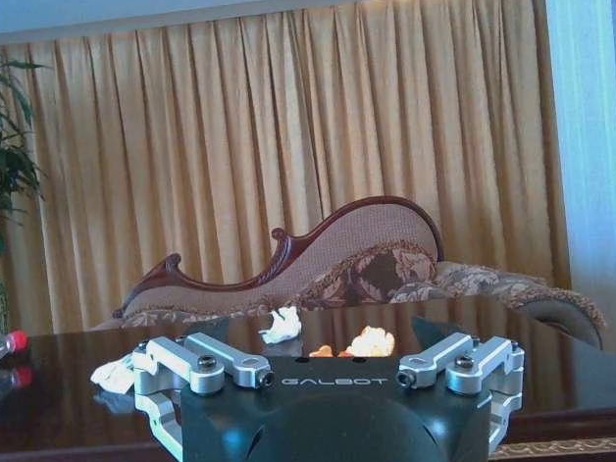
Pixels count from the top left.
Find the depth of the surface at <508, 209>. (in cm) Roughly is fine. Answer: About 249 cm.
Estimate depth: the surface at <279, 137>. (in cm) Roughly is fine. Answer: About 246 cm.
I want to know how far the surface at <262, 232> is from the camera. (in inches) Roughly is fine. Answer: About 99 in.
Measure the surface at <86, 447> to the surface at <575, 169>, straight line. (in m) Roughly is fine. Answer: About 2.29 m.
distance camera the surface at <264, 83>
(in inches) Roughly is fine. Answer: About 96 in.
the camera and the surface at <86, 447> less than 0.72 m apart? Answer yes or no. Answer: Yes.
